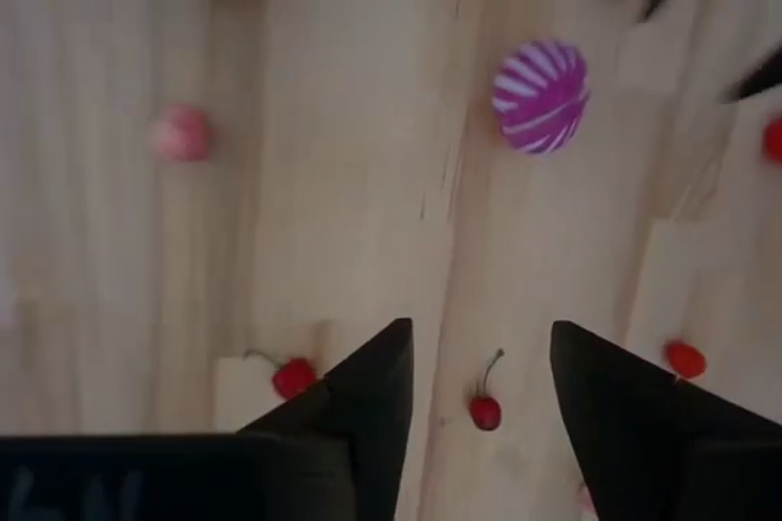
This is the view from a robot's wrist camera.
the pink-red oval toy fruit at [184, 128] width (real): 2.8 cm
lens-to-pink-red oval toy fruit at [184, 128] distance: 23.6 cm
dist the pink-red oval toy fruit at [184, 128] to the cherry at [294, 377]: 14.9 cm
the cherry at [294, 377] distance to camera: 27.8 cm
